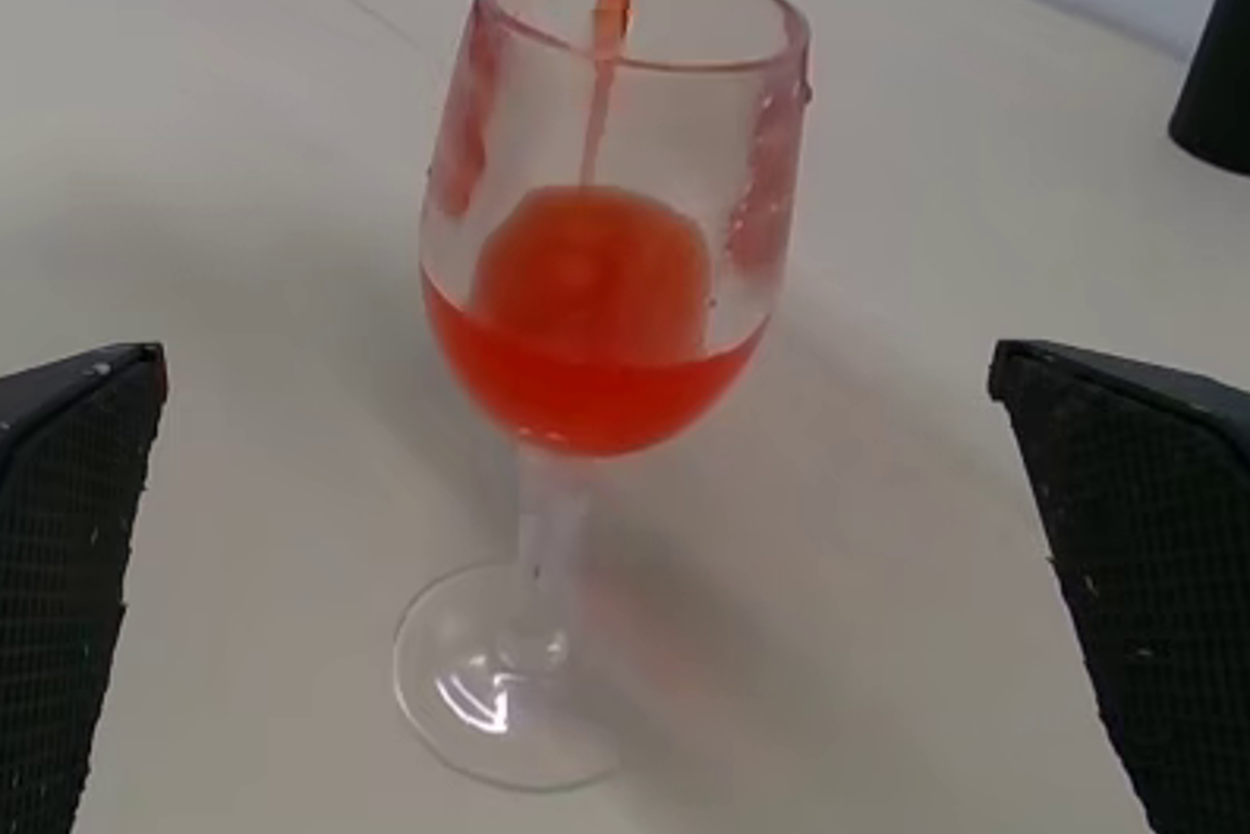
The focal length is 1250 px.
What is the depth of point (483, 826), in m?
0.281
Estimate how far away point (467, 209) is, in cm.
23.2
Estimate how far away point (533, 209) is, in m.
0.224
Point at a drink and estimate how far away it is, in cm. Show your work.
Location: (577, 338)
Endpoints: (483, 404), (701, 238)
Apparent size = √((701 - 483)² + (404 - 238)²) = 274 px
True size ≈ 5.3 cm
Distance = focal length × true size / apparent size = 1250 × 5.3 / 274 = 24.2 cm
